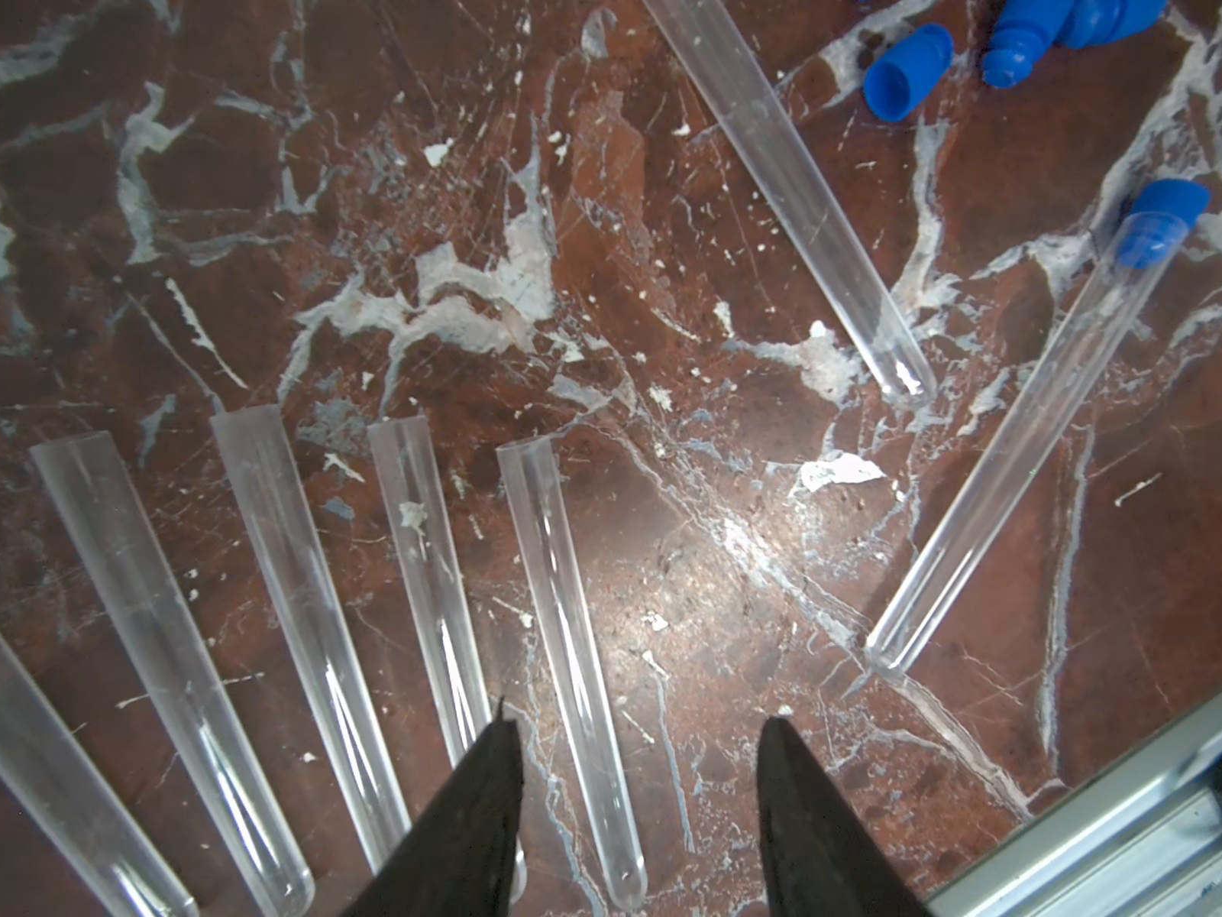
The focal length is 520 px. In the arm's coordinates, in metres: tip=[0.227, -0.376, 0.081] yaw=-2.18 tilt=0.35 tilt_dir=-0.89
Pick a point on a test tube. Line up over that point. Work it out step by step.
Test tube: at (82, 466)
Where the gripper would land: (616, 595)
Error right in the picture ≈ -0.147 m
Error up in the picture ≈ 0.041 m
Picture right, in the arm's axes = (cos(yaw), sin(yaw)) = (cos(-2.18), sin(-2.18)) = (-0.572, -0.820)
Picture up, in the arm's axes = (-sin(yaw), cos(yaw)) = (0.820, -0.572)
Move = error right × picture right + error up × picture up = -0.147 × (-0.572, -0.820) + 0.041 × (0.820, -0.572) = (0.118, 0.097) m
New position = tip + move = (0.227, -0.376) + (0.118, 0.097) = (0.345, -0.279) m
Distance to move = √(0.118² + 0.097²) = 0.153 m
Lined up before the move (within 0.02 m)? 0.153 ≥ 0.02, so no
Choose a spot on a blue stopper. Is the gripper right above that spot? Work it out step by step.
Blue stopper: at (907, 71)
Where the gripper would land: (616, 595)
Error right in the picture ≈ 0.076 m
Error up in the picture ≈ 0.136 m
Picture right, in the arm's axes = (cos(yaw), sin(yaw)) = (cos(-2.18), sin(-2.18)) = (-0.572, -0.820)
Picture up, in the arm's axes = (-sin(yaw), cos(yaw)) = (0.820, -0.572)
Move = error right × picture right + error up × picture up = 0.076 × (-0.572, -0.820) + 0.136 × (0.820, -0.572) = (0.068, -0.140) m
New position = tip + move = (0.227, -0.376) + (0.068, -0.140) = (0.295, -0.516) m
Distance to move = √(0.068² + (-0.140)²) = 0.156 m
Lined up (within 0.02 m)? 0.156 ≥ 0.02, so no
